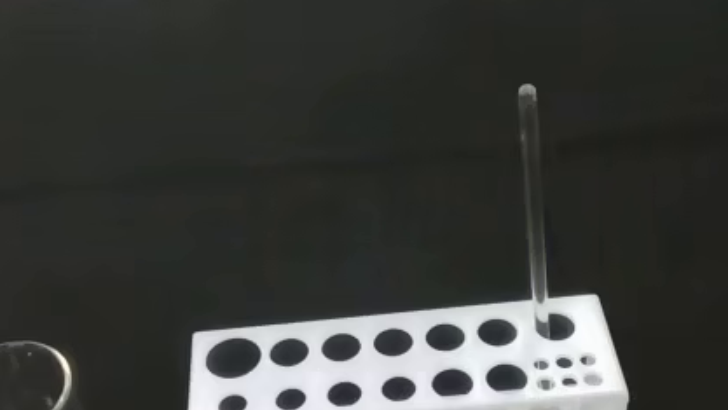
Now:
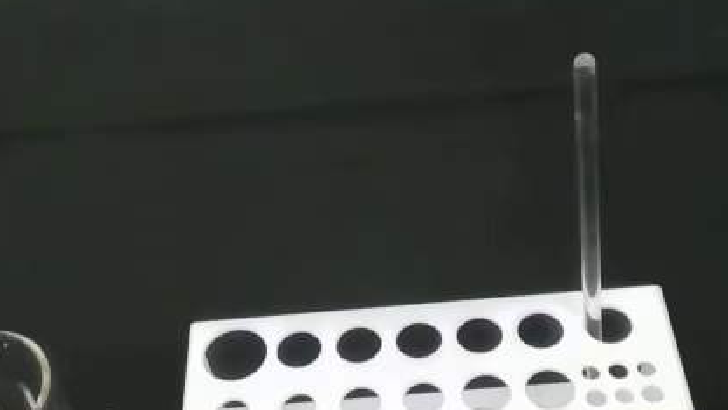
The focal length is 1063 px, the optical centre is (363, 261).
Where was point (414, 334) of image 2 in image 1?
[389, 337]
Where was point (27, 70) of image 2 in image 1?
[29, 137]
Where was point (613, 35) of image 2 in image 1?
[553, 104]
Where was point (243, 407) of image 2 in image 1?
[242, 400]
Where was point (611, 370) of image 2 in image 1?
[558, 362]
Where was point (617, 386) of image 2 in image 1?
[563, 374]
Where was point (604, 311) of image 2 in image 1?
[551, 315]
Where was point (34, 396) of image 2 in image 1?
[55, 398]
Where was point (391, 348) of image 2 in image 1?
[370, 349]
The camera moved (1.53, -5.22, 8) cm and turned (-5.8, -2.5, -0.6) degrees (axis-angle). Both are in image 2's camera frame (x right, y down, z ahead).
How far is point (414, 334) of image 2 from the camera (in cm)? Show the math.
Match in image 1: (389, 337)
Lens distortion: small
With the camera's turn undone = (389, 337) rotated by (5.8, 2.5, 0.6) degrees = (435, 230)
Disparity in y = 230 − 334 = -104 px
Pixels from centre = 230 − 261 = -31 px
Depth = (focal length × move down − pixels from centre × move ahead) ÷ disparity = (1063 × (-5.22) − (-31) × 8) ÷ (-104) = (-5548.86 − (-248)) ÷ (-104) = -5300.86 ÷ (-104) = 51.0 cm
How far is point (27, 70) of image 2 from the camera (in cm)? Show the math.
Match in image 1: (29, 137)
Lens distortion: small
With the camera's turn undone = (29, 137) rotated by (5.8, 2.5, 0.6) degrees = (76, 25)
Disparity in x = 76 − 27 = 49 px
Pixels from centre = 76 − 363 = -287 px
Depth = (focal length × move right − pixels from centre × move ahead) ÷ disparity = (1063 × 1.53 − (-287) × 8) ÷ 49 = (1626.39 − (-2296)) ÷ 49 = 3922.39 ÷ 49 = 80.0 cm
